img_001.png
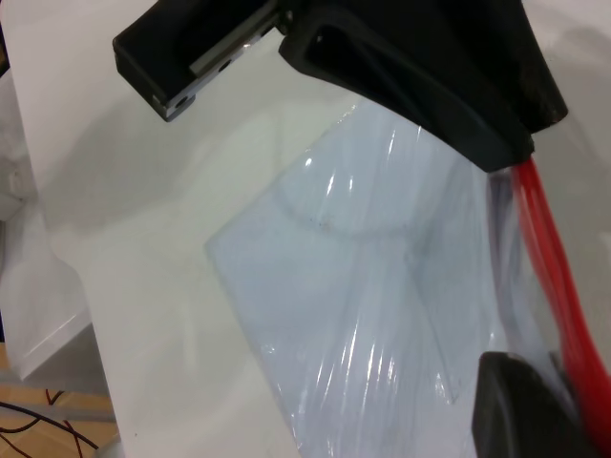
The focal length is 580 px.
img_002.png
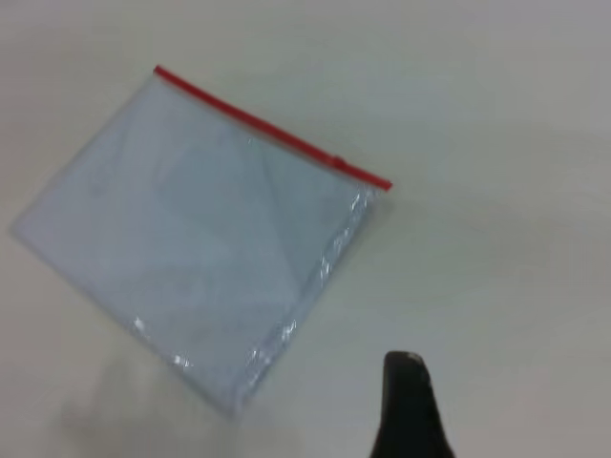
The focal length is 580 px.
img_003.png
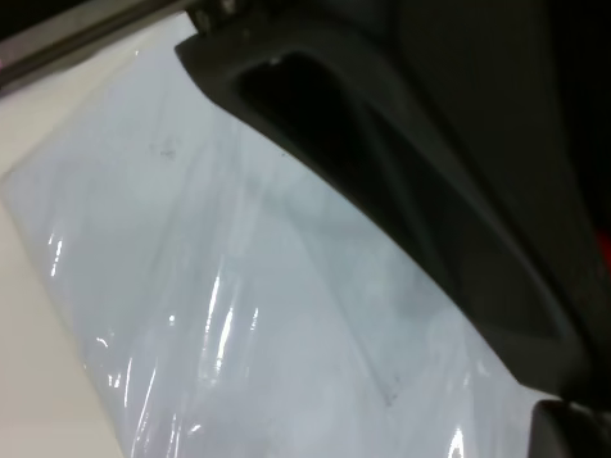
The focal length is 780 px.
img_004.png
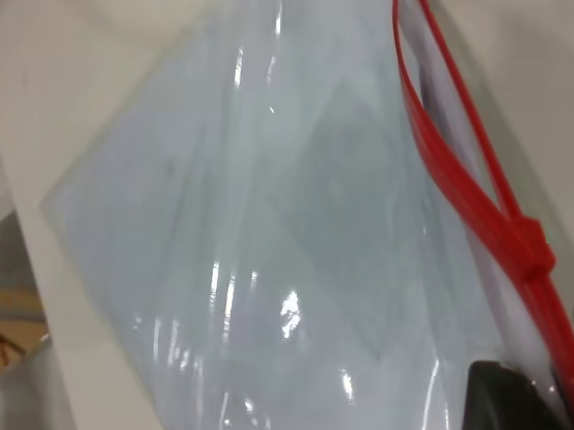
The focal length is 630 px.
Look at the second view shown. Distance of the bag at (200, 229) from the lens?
approx. 55.0 cm

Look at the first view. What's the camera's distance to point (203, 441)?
approx. 36.0 cm

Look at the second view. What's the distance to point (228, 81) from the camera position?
approx. 62.0 cm

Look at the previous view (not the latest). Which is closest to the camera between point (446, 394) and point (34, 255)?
point (446, 394)

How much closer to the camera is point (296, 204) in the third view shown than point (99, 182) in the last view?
5.0 cm

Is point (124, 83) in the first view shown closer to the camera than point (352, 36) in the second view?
yep

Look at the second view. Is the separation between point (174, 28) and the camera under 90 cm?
yep

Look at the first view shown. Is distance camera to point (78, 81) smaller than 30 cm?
nope

